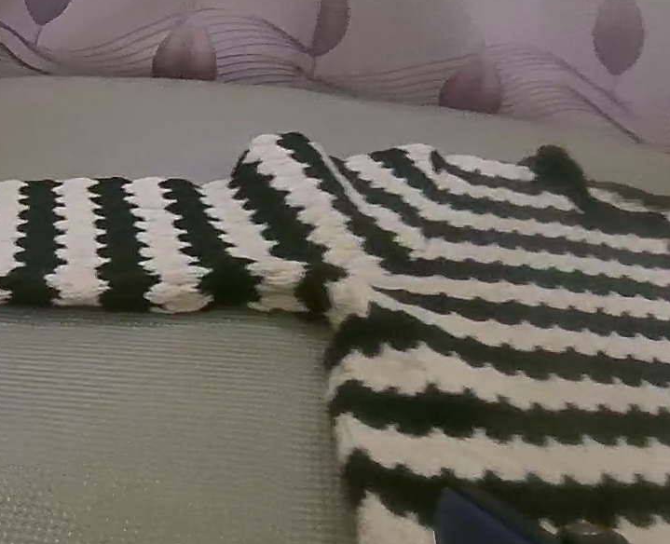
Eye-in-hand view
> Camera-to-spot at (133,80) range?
From where the picture was taken, the spot at (133,80) is about 57.8 centimetres away.
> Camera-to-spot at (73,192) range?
From where the picture was taken, the spot at (73,192) is about 35.9 centimetres away.
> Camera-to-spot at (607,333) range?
From where the picture was taken, the spot at (607,333) is about 30.7 centimetres away.
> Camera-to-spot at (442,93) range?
From where the picture was taken, the spot at (442,93) is about 60.1 centimetres away.
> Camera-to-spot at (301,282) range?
From where the picture was taken, the spot at (301,282) is about 28.3 centimetres away.
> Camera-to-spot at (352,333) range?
From where the picture was taken, the spot at (352,333) is about 26.3 centimetres away.
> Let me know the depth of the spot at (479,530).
The depth of the spot at (479,530) is 11.6 centimetres.
